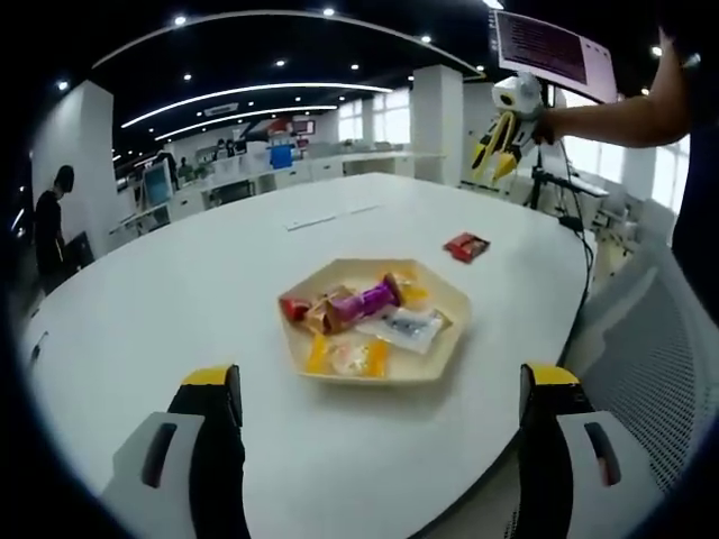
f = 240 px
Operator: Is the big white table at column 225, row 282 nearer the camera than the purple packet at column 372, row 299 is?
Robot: nope
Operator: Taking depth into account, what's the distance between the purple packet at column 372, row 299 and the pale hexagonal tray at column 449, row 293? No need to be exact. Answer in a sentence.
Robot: The distance from the purple packet at column 372, row 299 to the pale hexagonal tray at column 449, row 293 is 98 millimetres.
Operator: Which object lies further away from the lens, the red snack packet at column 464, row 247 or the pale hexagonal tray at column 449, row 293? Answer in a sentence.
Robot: Of the pair the red snack packet at column 464, row 247 and the pale hexagonal tray at column 449, row 293, the one farther out is the red snack packet.
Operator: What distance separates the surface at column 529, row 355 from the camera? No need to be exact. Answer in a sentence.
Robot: The surface at column 529, row 355 sits 212 millimetres from the camera.
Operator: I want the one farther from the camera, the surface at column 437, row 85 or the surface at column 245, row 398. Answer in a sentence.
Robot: Looking at the surface at column 437, row 85 and the surface at column 245, row 398, the one further back is the surface at column 437, row 85.
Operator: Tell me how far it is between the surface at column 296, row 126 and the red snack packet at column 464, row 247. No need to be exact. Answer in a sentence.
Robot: The estimated distance from the red snack packet at column 464, row 247 to the surface at column 296, row 126 is 5902 millimetres.
